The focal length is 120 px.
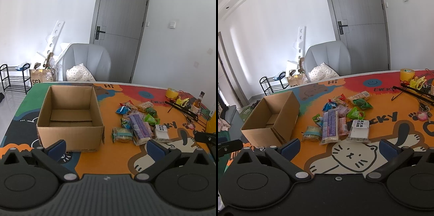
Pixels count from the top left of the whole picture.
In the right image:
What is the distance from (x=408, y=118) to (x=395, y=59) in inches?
67.32

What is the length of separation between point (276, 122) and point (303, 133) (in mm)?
101

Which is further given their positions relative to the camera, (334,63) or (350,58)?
(334,63)

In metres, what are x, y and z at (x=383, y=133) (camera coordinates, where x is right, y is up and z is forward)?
(0.168, -0.075, 0.332)

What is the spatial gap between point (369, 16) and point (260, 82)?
240.1 centimetres

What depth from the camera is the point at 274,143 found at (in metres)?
0.359

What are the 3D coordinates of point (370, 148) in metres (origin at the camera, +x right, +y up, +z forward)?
(0.117, -0.111, 0.305)

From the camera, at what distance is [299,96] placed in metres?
0.658

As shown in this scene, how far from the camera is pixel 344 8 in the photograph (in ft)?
4.911

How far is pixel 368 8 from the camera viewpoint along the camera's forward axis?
142.0 centimetres

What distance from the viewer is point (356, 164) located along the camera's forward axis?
11.09 inches

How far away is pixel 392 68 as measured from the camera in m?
1.817

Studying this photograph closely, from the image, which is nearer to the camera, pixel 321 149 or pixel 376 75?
pixel 321 149

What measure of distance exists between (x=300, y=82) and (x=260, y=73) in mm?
1145

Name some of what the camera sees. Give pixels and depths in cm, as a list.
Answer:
- pale green packet [312, 133]: 37.7 cm
- white packet [359, 131]: 33.4 cm
- long purple packet [330, 127]: 36.4 cm

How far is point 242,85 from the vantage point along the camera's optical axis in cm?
256.6

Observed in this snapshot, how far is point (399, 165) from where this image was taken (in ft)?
0.189

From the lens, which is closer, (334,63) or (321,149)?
(321,149)
